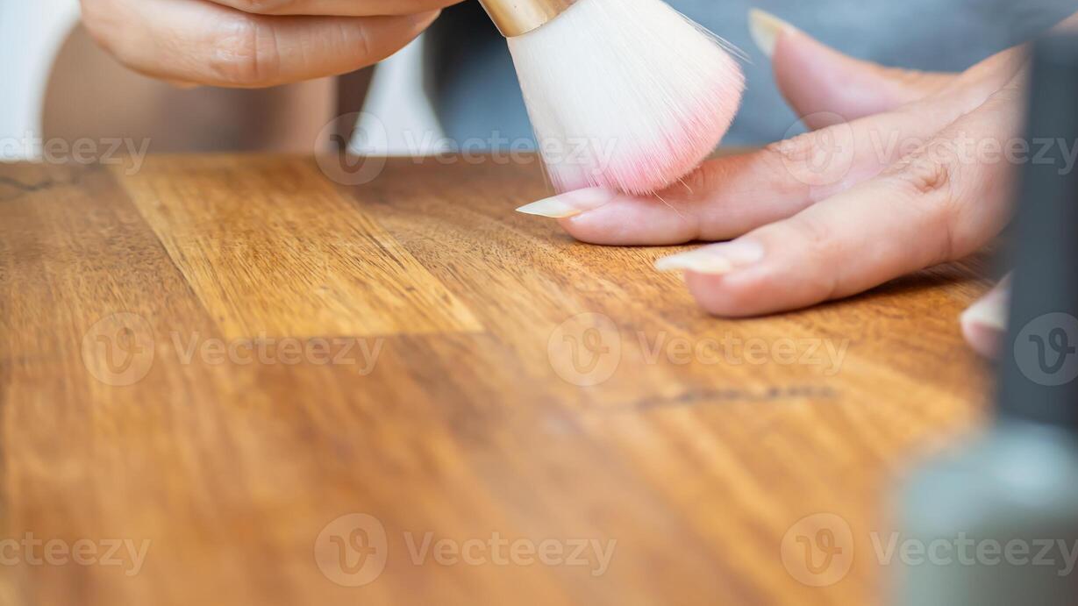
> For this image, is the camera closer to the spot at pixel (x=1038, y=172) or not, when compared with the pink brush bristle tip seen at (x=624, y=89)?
yes
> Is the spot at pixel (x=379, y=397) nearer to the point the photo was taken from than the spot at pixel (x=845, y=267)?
yes
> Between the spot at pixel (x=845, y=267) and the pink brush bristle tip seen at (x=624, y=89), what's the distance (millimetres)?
43 millimetres
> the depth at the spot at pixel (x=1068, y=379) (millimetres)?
169 millimetres
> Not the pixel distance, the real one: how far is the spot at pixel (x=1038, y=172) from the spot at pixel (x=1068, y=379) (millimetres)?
19 millimetres
